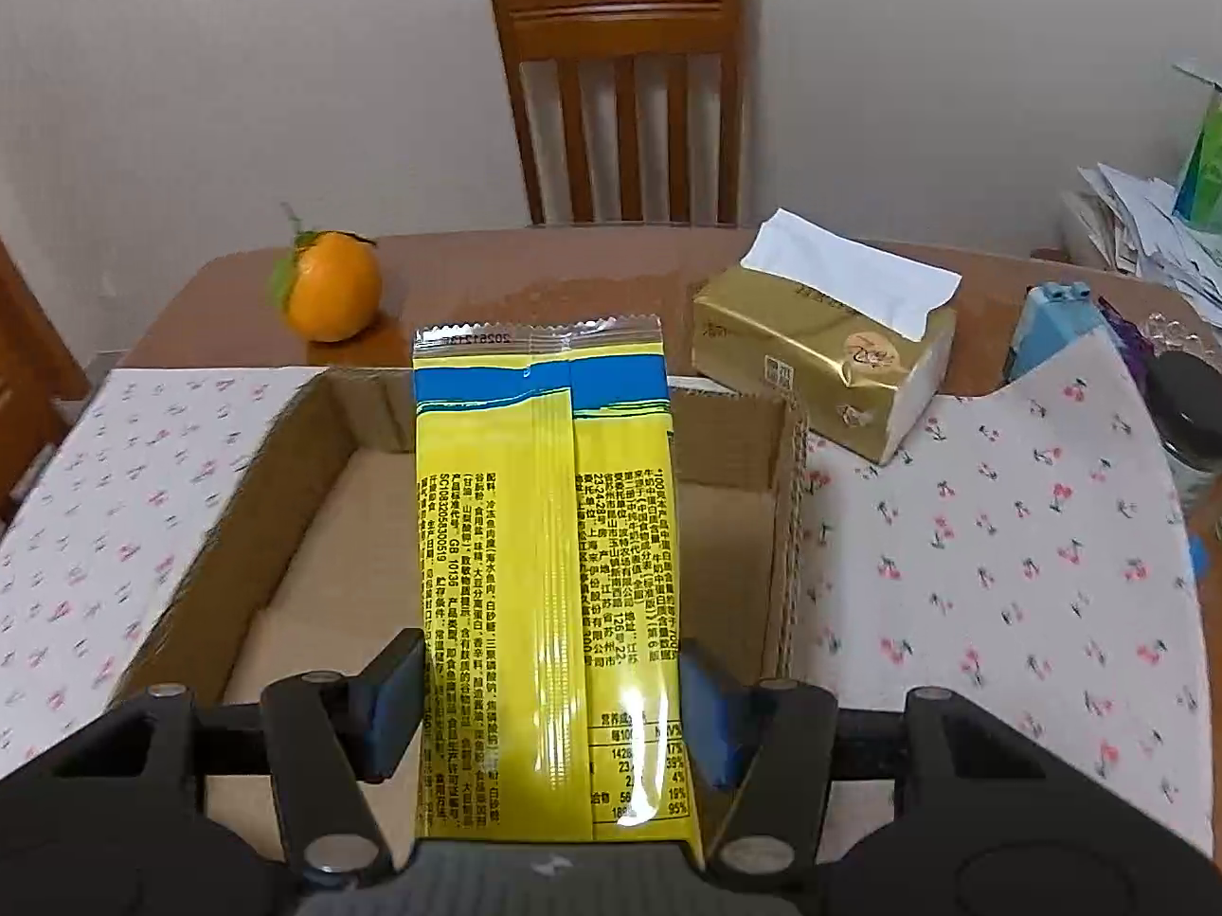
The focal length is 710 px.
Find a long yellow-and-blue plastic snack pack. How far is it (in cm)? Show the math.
Location: (547, 492)
Edge pixels: (423, 589), (677, 586)
Size in the image = sqrt((677 - 423)**2 + (589 - 586)**2) = 254 px
Physical size ~ 5.1 cm
Depth = focal length * physical size / size in the image = 710 * 5.1 / 254 = 14.3 cm
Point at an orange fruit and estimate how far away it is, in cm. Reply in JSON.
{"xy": [326, 287], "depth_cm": 46.0}
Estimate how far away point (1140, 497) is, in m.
0.276
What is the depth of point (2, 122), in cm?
120.1
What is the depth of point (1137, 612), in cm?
26.4
